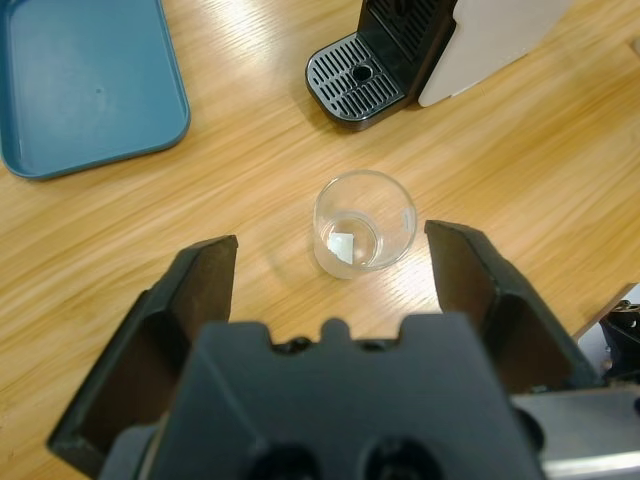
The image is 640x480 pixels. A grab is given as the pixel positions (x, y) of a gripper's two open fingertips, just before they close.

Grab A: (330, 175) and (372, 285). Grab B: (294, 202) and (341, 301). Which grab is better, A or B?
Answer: A

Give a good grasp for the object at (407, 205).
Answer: [[314, 189], [410, 260]]

